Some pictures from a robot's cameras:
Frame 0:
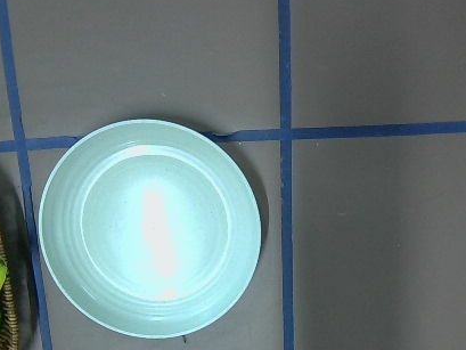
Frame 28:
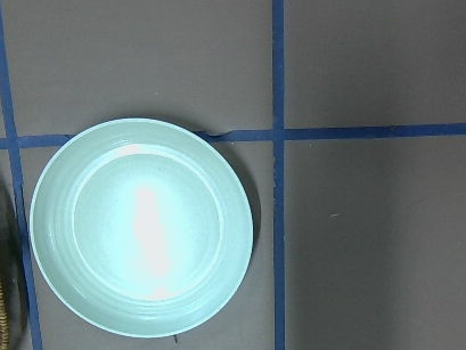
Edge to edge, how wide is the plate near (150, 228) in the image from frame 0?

roughly 194 mm

